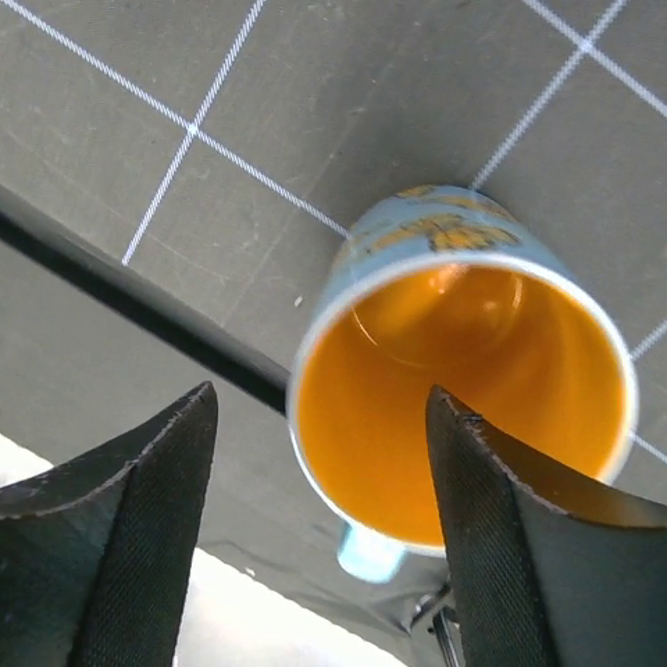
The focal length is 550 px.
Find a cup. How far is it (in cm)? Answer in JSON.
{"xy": [443, 295], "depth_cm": 23.7}
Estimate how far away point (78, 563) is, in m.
0.069
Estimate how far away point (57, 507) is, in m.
0.068
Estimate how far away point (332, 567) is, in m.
0.308
